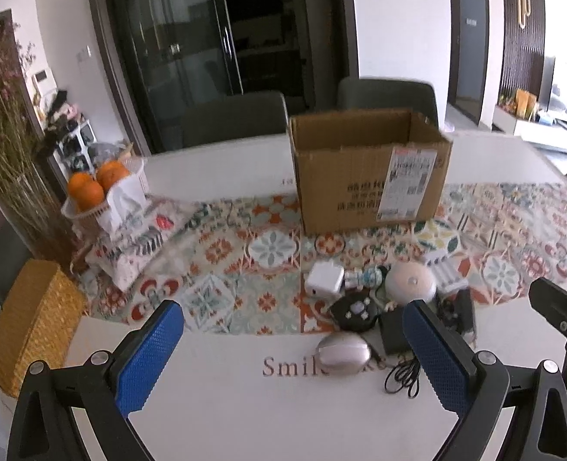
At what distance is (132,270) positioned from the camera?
0.392m

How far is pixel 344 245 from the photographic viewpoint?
41.3 cm

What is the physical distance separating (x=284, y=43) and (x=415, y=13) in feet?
5.160

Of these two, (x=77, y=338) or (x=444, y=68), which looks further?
(x=444, y=68)

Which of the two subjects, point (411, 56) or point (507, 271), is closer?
point (507, 271)

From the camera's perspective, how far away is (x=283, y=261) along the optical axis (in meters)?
0.408

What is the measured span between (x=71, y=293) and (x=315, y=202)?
453 millimetres

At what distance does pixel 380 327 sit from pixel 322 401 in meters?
0.112

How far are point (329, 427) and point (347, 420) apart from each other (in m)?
0.021

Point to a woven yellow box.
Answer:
(32, 327)

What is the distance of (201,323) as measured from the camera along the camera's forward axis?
0.345 meters

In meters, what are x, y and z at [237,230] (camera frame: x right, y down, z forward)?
(-0.084, -0.001, 0.476)

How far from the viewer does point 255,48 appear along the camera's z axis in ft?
7.428

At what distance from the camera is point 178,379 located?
28.7cm

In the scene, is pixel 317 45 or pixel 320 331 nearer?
pixel 320 331

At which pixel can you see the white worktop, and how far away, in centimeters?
(274, 430), 23.3 centimeters

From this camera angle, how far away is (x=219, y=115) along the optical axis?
30.83 inches

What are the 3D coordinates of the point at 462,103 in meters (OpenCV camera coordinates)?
(2.508, -1.791, 2.802)

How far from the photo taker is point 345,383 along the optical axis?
0.261 m
